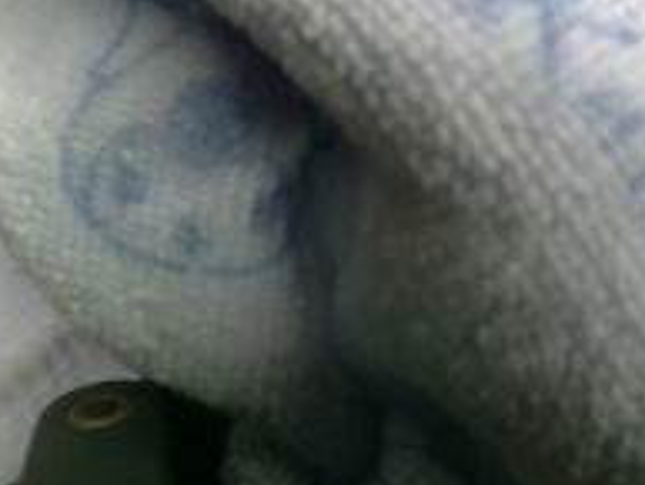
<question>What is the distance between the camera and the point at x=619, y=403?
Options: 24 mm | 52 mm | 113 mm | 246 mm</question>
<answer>52 mm</answer>
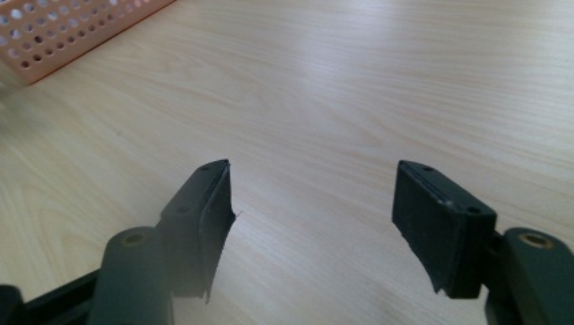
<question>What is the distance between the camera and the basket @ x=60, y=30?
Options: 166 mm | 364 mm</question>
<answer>364 mm</answer>
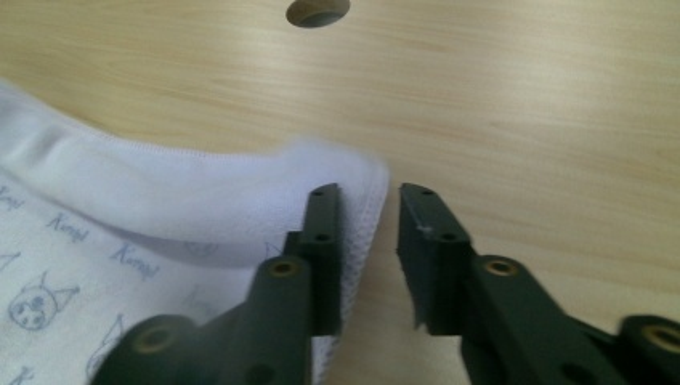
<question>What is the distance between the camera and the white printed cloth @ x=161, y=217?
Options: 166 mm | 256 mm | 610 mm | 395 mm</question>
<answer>166 mm</answer>
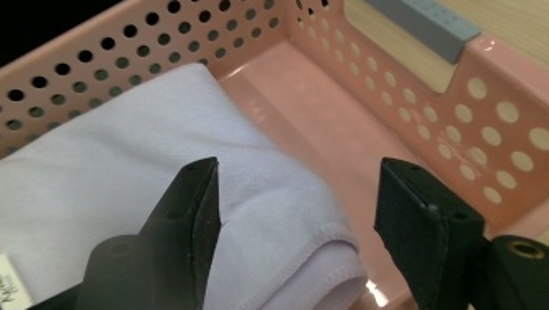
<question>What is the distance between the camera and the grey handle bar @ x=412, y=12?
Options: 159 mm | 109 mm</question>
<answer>159 mm</answer>
